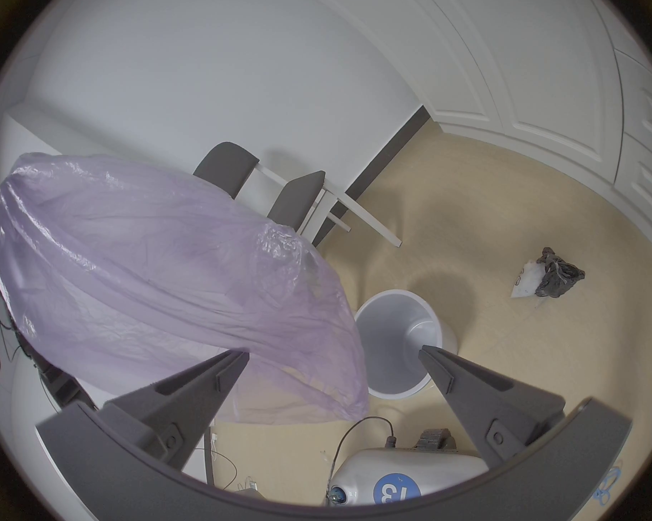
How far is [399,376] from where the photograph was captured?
1.414 ft

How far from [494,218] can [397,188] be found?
0.500 meters

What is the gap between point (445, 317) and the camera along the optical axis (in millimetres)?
474

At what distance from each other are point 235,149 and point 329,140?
1.556 ft

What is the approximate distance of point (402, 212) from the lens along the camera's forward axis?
0.771m

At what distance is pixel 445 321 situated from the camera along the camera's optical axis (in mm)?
471

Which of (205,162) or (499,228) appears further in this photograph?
(205,162)

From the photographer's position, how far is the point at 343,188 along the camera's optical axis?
1.044 metres

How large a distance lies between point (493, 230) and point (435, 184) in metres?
0.341

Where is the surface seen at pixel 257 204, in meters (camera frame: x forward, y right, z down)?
(0.993, -0.393, -0.316)

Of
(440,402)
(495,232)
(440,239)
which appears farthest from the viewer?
(440,239)

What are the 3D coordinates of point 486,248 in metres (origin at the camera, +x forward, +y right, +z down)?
(0.443, 0.482, -0.036)

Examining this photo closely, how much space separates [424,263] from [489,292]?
0.784 ft

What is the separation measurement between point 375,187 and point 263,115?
70.6 cm

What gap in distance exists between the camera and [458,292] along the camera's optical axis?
0.471m

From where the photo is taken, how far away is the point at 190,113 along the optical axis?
2.008 ft

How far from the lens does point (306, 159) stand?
0.902 metres

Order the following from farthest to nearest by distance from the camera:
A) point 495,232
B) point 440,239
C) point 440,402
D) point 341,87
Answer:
point 341,87
point 440,239
point 495,232
point 440,402

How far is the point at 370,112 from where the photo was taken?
798 millimetres

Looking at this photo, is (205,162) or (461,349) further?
(205,162)

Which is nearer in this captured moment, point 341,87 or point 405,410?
point 405,410

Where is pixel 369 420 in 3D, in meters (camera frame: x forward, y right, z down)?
(0.499, 0.145, 0.546)

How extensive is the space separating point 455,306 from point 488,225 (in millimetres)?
278
